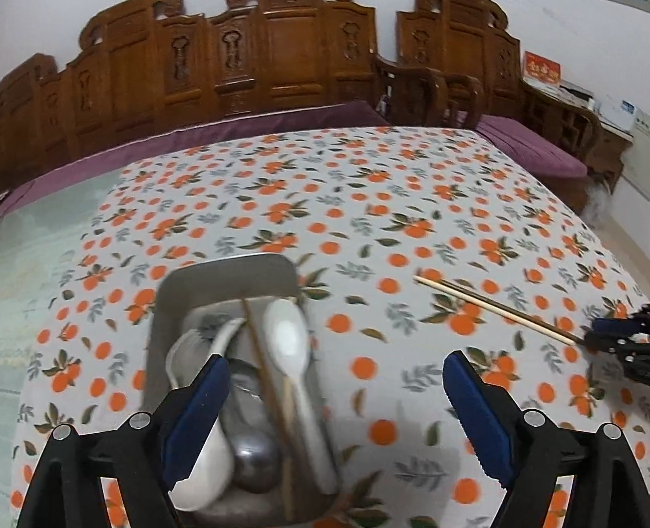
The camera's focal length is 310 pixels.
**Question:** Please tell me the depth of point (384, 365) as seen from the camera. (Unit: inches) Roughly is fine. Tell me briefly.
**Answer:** From the viewpoint of this photo, point (384, 365) is 10 in away.

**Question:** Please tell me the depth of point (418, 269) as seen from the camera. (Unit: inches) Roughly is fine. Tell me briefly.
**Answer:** From the viewpoint of this photo, point (418, 269) is 13 in away.

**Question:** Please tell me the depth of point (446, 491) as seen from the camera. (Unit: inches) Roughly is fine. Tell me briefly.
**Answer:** From the viewpoint of this photo, point (446, 491) is 6 in away.

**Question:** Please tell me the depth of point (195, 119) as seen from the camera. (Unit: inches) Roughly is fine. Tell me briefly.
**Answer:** From the viewpoint of this photo, point (195, 119) is 43 in away.

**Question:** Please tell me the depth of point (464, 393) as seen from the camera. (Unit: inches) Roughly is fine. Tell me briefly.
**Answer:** From the viewpoint of this photo, point (464, 393) is 4 in away.

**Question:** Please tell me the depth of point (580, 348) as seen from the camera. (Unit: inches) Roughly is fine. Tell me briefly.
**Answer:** From the viewpoint of this photo, point (580, 348) is 9 in away.

